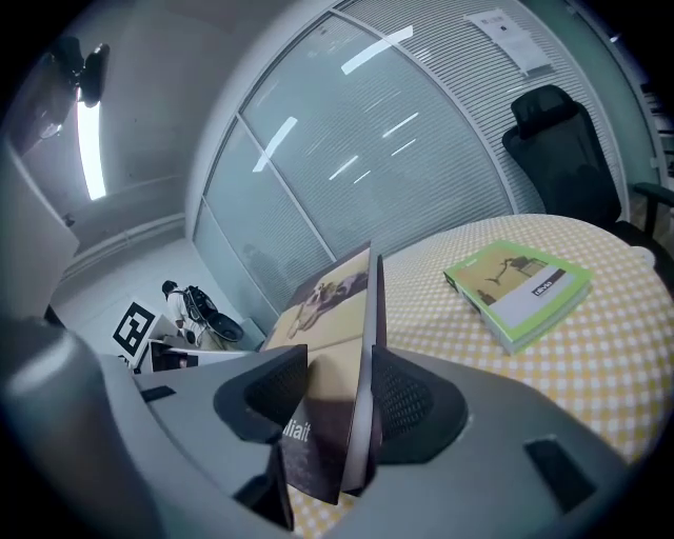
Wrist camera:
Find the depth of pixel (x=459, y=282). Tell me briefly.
Maybe 26.4 centimetres.

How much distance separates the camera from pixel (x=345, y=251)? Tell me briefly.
Approximately 104.9 centimetres.

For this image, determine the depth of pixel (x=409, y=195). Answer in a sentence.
The depth is 75.3 centimetres.

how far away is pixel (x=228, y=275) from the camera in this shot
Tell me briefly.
189.1 centimetres from the camera.

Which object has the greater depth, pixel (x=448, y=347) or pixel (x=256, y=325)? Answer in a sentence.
I'd go with pixel (x=256, y=325).

